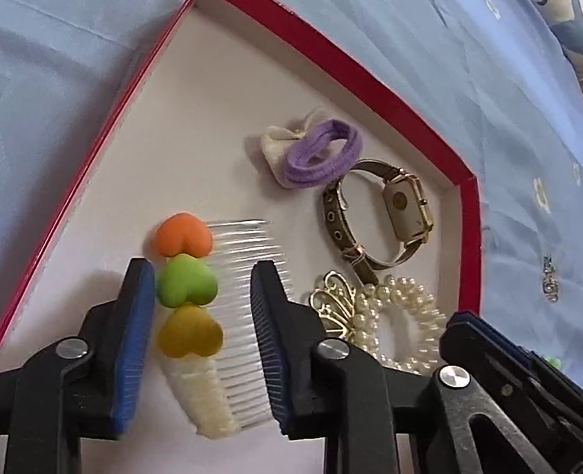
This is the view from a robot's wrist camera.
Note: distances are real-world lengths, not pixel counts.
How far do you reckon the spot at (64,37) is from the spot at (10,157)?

56 mm

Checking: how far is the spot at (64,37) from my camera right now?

128 mm

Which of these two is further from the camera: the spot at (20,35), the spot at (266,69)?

the spot at (266,69)

